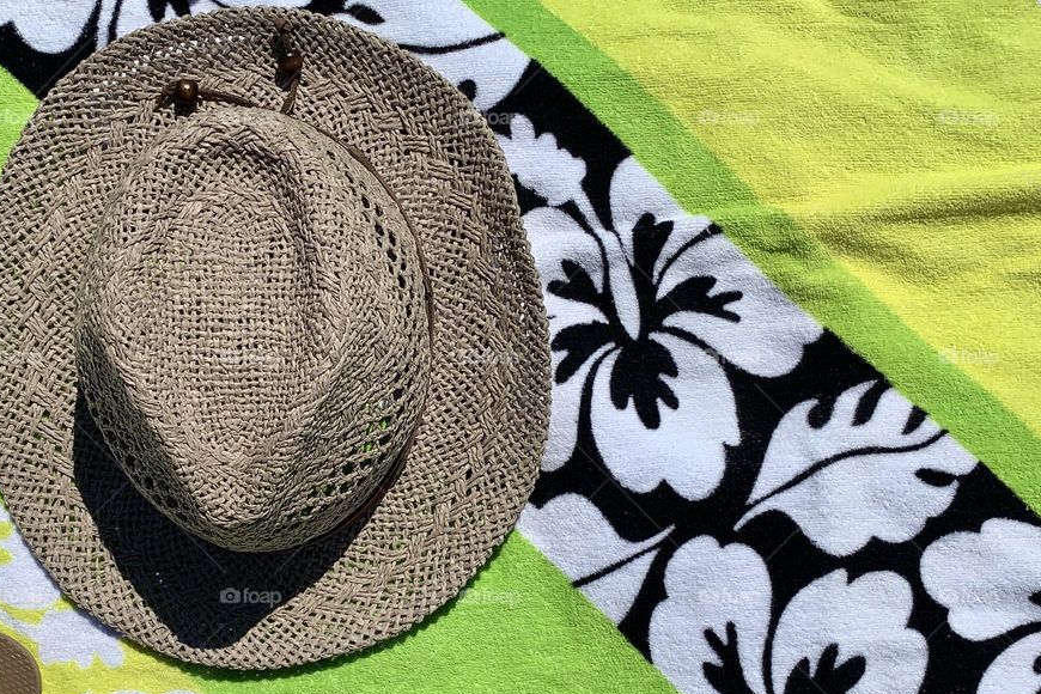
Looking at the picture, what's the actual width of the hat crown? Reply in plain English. roughly 0.161 meters
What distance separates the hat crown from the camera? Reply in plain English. It's 0.514 meters away.
